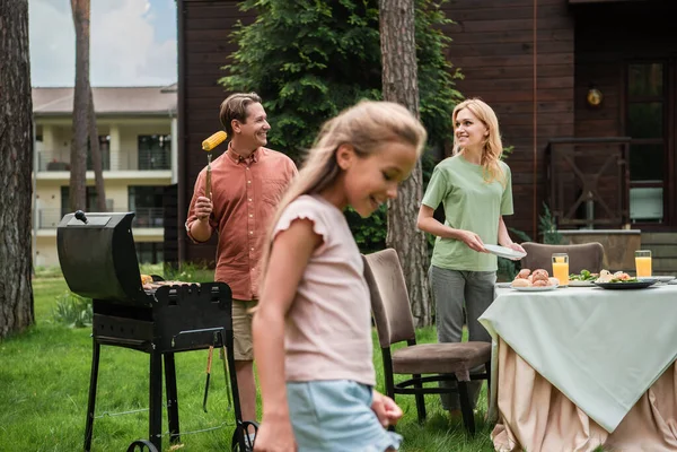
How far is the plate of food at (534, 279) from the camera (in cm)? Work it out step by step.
Endpoints: (512, 281), (559, 281)
Real span: about 23.7 cm
Span in the image = 559 - 512 = 47 px
Focal length: about 980 px
Depth = focal length * real span / span in the image = 980 * 23.7 / 47 = 494.2 cm
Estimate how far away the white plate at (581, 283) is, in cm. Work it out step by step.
Endpoints: (569, 283), (594, 283)
Real span: about 13.4 cm
Span in the image = 594 - 569 = 25 px
Depth = focal length * real span / span in the image = 980 * 13.4 / 25 = 525.3 cm
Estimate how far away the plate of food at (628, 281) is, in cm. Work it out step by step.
Endpoints: (596, 279), (655, 283)
Real span: about 29.3 cm
Span in the image = sqrt((655 - 596)^2 + (283 - 279)^2) = 59 px
Depth = focal length * real span / span in the image = 980 * 29.3 / 59 = 486.7 cm
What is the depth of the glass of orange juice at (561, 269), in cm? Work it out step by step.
Endpoints: (560, 253), (560, 286)
Real span: about 17.3 cm
Span in the image = 286 - 253 = 33 px
Depth = focal length * real span / span in the image = 980 * 17.3 / 33 = 513.8 cm
